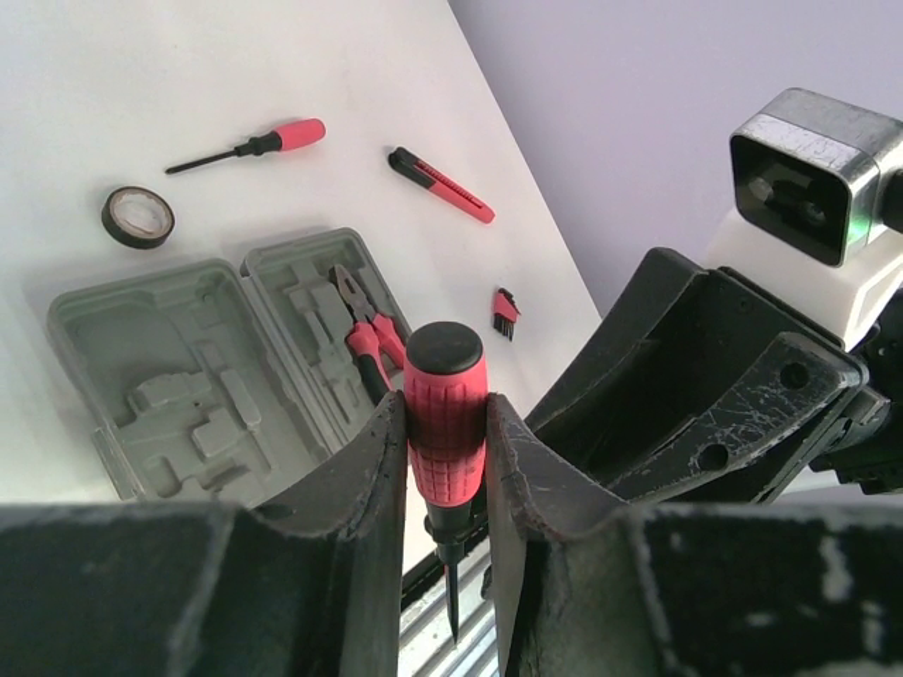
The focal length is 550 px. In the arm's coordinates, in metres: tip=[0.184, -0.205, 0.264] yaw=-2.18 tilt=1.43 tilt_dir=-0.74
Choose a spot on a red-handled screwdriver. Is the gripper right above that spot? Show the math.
Red-handled screwdriver: at (446, 387)
Where the gripper would land: (149, 533)
Offset right in the picture ≈ -0.017 m, ignoring height (the point only appears right of the landing spot because of the viewpoint)
Offset up in the picture ≈ -0.004 m
Picture right, in the arm's axes = (cos(yaw), sin(yaw)) = (cos(-2.18), sin(-2.18)) = (-0.572, -0.820)
Picture up, in the arm's axes = (-sin(yaw), cos(yaw)) = (0.820, -0.572)
Move = offset right × picture right + offset up × picture up = -0.017 × (-0.572, -0.820) + (-0.004) × (0.820, -0.572) = (0.006, 0.016) m
Target = tip + move = (0.184, -0.205) + (0.006, 0.016) = (0.190, -0.189) m
Distance to move = √(0.006² + 0.016²) = 0.017 m
Lined up (within 0.02 m)? 0.017 < 0.02, so yes
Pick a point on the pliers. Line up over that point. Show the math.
Pliers: at (374, 337)
Where the gripper would land: (149, 533)
Offset right in the picture ≈ 0.128 m
Offset up in the picture ≈ 0.166 m
Picture right, in the arm's axes = (cos(yaw), sin(yaw)) = (cos(-2.18), sin(-2.18)) = (-0.572, -0.820)
Picture up, in the arm's axes = (-sin(yaw), cos(yaw)) = (0.820, -0.572)
Move = offset right × picture right + offset up × picture up = 0.128 × (-0.572, -0.820) + 0.166 × (0.820, -0.572) = (0.063, -0.200) m
Target = tip + move = (0.184, -0.205) + (0.063, -0.200) = (0.247, -0.405) m
Distance to move = √(0.063² + (-0.200)²) = 0.210 m
Lined up already (within 0.02 m)? 0.210 ≥ 0.02, so no
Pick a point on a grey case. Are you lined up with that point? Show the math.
Grey case: at (215, 373)
Where the gripper would land: (149, 533)
Offset right in the picture ≈ 0.013 m
Offset up in the picture ≈ 0.103 m
Picture right, in the arm's axes = (cos(yaw), sin(yaw)) = (cos(-2.18), sin(-2.18)) = (-0.572, -0.820)
Picture up, in the arm's axes = (-sin(yaw), cos(yaw)) = (0.820, -0.572)
Move = offset right × picture right + offset up × picture up = 0.013 × (-0.572, -0.820) + 0.103 × (0.820, -0.572) = (0.077, -0.070) m
Target = tip + move = (0.184, -0.205) + (0.077, -0.070) = (0.261, -0.275) m
Distance to move = √(0.077² + (-0.070)²) = 0.104 m
Lined up (within 0.02 m)? 0.104 ≥ 0.02, so no
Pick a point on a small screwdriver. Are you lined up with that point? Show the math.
Small screwdriver: at (297, 134)
Where the gripper would land: (149, 533)
Offset right in the picture ≈ 0.033 m
Offset up in the picture ≈ 0.340 m
Picture right, in the arm's axes = (cos(yaw), sin(yaw)) = (cos(-2.18), sin(-2.18)) = (-0.572, -0.820)
Picture up, in the arm's axes = (-sin(yaw), cos(yaw)) = (0.820, -0.572)
Move = offset right × picture right + offset up × picture up = 0.033 × (-0.572, -0.820) + 0.340 × (0.820, -0.572) = (0.260, -0.222) m
Target = tip + move = (0.184, -0.205) + (0.260, -0.222) = (0.444, -0.427) m
Distance to move = √(0.260² + (-0.222)²) = 0.342 m
Lined up (within 0.02 m)? 0.342 ≥ 0.02, so no
